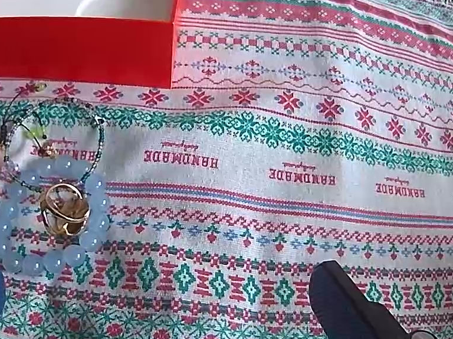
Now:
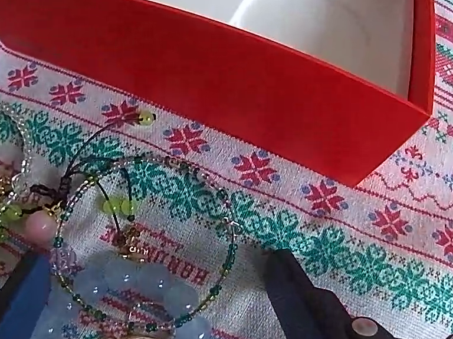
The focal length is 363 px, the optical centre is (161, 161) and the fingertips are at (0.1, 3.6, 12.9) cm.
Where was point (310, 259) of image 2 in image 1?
[150, 122]
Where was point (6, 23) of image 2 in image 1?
out of view
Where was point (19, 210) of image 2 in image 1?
out of view
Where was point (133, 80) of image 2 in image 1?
[28, 68]
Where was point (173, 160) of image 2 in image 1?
[60, 100]
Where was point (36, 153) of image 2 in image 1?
out of view
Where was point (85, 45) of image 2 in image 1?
out of view
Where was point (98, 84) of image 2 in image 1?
[8, 79]
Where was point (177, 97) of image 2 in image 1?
[56, 70]
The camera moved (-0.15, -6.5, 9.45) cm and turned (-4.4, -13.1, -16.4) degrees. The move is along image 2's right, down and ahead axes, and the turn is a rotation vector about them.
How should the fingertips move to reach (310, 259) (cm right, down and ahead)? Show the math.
In image 1: (150, 122)
Lens distortion: significant, but it mostly cancels in the depth
Without the rotation = (150, 122) rotated by (4.4, 13.1, 16.4) degrees = (249, 103)
Parallax in y = 103 - 259 = -156 px
Pixels from centre = 103 - 161 = -58 px
Depth = (focal length * move down - pixels from centre * move ahead) / parallax = (363 * (-6.5) - (-58) * 9.45) / (-156) = (-2359.5 - (-548.1)) / (-156) = -1811.4 / (-156) = 11.6 cm
Right of the camera: about 5.2 cm
Down from the camera: about 3.4 cm
From the fingertips = (right, down, depth) - fingertips = (5.2, 3.4, 11.6) - (0.1, 3.6, 12.9) = (5.1, -0.2, -1.3) cm
Would the fingertips close on that exact spot? no
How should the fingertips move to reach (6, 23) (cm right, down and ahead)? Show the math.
In image 1: out of view, so can't triangulate
Depth: about 14.8 cm
Right of the camera: about -7.1 cm
Down from the camera: about -6.4 cm
From the fingertips = (right, down, depth) - fingertips = (-7.1, -6.4, 14.8) - (0.1, 3.6, 12.9) = (-7.2, -10.0, 1.9) cm
Would the fingertips close on that exact spot? no
